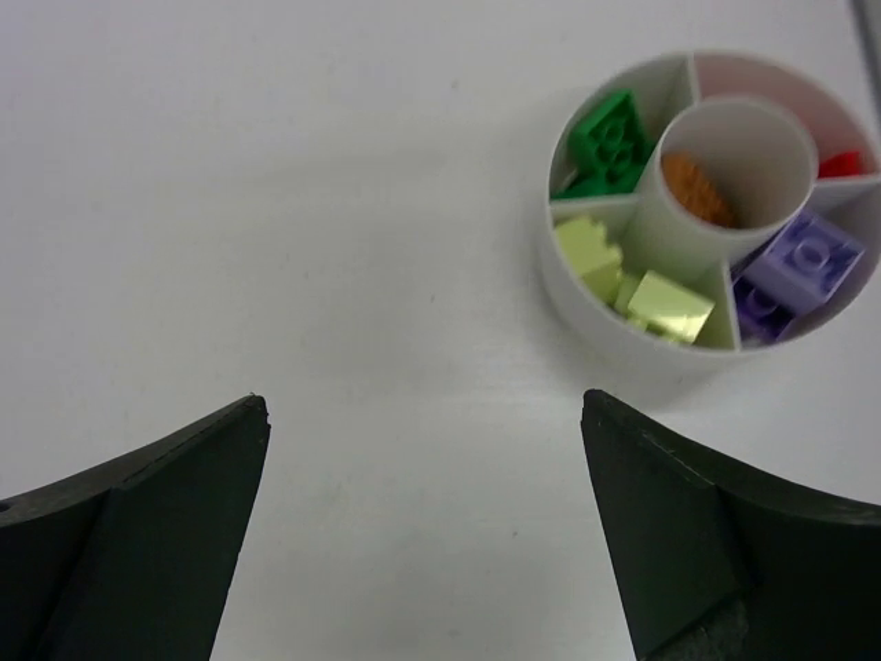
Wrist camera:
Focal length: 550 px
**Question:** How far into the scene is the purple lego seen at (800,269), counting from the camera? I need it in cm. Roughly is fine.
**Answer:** 22 centimeters

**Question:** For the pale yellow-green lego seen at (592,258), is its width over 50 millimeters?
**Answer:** no

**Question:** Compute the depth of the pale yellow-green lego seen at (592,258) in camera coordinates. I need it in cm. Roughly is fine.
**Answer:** 24 centimeters

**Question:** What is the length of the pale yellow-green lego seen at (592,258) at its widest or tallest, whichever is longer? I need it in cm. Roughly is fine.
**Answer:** 4 centimeters

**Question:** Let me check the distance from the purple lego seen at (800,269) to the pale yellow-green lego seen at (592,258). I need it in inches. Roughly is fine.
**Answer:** 3 inches

